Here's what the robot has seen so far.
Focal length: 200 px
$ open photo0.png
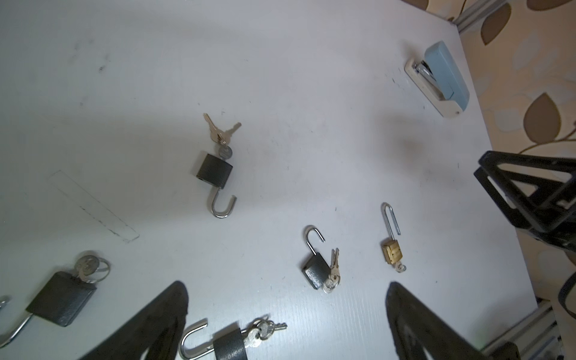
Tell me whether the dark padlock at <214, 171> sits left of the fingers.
Yep
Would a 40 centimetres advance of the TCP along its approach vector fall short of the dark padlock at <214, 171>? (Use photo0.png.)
Nope
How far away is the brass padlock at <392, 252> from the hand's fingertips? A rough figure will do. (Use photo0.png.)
27 centimetres
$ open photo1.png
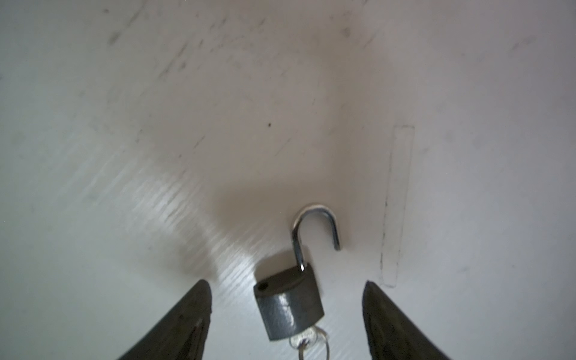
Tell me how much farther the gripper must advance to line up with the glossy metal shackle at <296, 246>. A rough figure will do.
2 centimetres
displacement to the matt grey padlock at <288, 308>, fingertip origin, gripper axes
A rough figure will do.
Right 0 centimetres, down 1 centimetre and forward 0 centimetres
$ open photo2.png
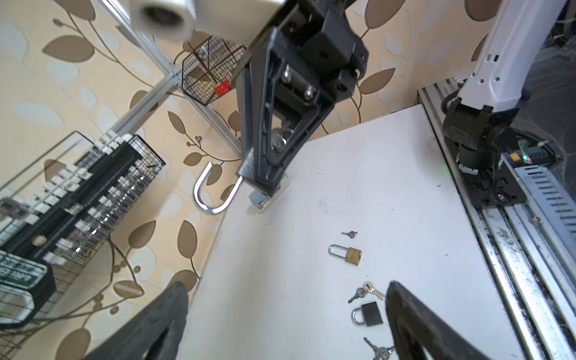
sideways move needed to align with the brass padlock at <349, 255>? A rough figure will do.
Right 14 centimetres
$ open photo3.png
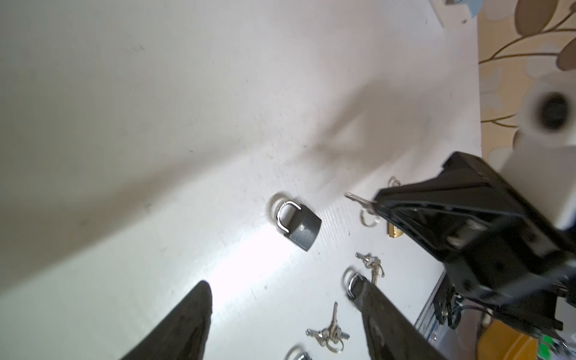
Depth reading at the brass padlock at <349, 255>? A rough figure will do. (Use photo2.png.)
44 centimetres
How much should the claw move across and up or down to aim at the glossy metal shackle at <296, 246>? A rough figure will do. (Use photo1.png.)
Right 1 centimetre and up 1 centimetre
